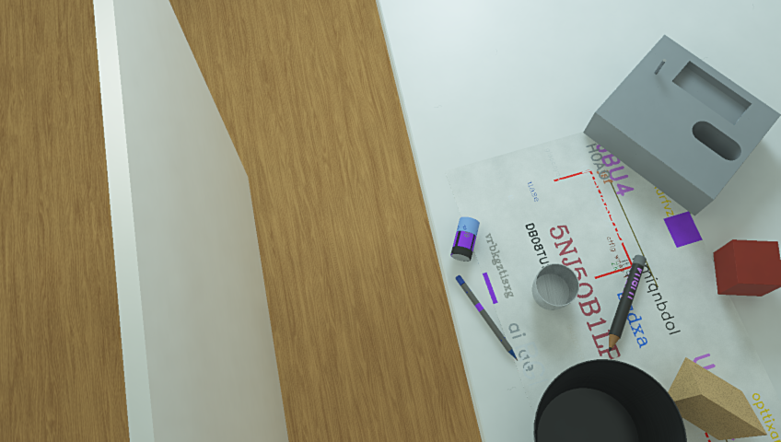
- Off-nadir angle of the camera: 20°
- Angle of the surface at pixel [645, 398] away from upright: 13°
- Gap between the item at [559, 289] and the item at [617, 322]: 0.055 meters
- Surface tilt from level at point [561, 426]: 0°
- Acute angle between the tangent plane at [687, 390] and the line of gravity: 0°
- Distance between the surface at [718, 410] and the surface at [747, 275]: 0.179 meters
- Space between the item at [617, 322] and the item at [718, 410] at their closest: 0.077 meters
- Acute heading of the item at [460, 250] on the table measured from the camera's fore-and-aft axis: 13°
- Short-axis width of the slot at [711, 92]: 0.041 meters
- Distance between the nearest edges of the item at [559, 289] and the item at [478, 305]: 0.057 meters
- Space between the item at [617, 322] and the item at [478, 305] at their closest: 0.109 meters
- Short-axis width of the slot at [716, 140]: 0.030 meters
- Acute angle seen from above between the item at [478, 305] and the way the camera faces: 35°
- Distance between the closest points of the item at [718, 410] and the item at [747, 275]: 0.092 meters
